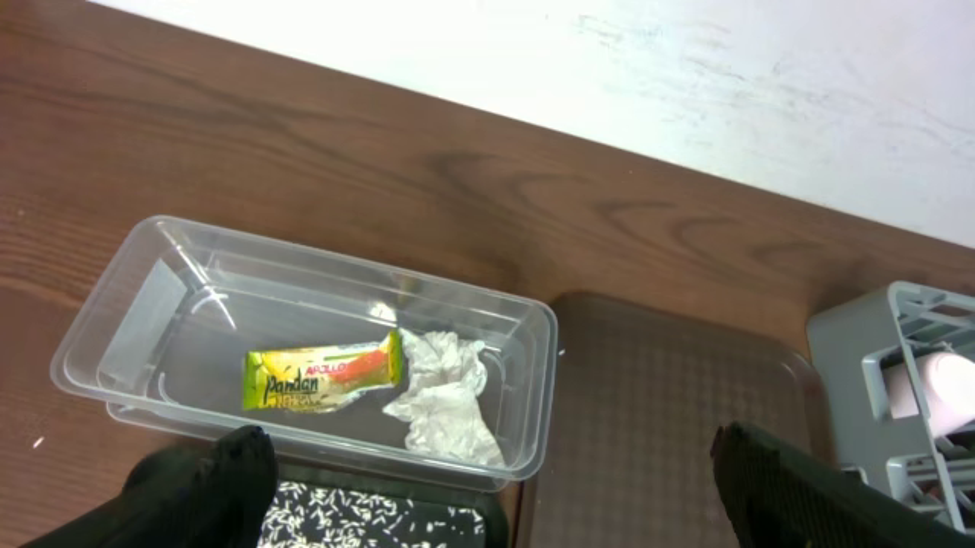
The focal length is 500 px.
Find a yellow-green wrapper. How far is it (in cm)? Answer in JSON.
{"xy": [299, 379], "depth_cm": 41.2}
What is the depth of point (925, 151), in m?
0.558
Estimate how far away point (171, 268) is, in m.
0.396
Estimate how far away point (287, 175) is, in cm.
52.3
